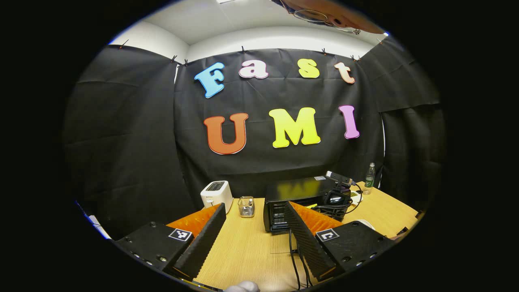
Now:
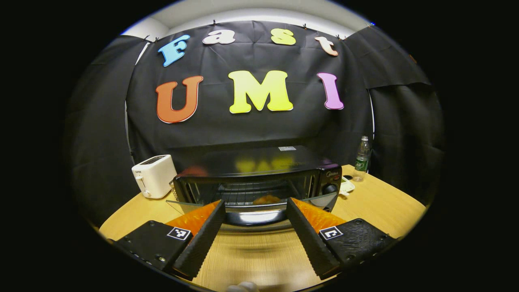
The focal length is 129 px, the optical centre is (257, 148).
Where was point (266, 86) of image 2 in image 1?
[299, 124]
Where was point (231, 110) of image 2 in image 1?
[274, 145]
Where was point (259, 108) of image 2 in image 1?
[295, 142]
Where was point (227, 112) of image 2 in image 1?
[270, 147]
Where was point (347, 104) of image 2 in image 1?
[362, 132]
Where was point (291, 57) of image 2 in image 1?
[317, 92]
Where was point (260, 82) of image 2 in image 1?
[295, 120]
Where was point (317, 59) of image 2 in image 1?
[338, 90]
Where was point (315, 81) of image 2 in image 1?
[337, 114]
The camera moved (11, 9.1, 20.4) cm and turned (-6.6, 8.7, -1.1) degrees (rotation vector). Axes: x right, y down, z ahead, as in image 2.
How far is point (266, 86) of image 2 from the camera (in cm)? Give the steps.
In image 1: (299, 124)
Lens distortion: too large to triangulate
Depth ≈ 57.7 cm
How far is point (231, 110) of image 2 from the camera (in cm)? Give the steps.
In image 1: (274, 145)
Lens distortion: too large to triangulate
Depth ≈ 57.8 cm
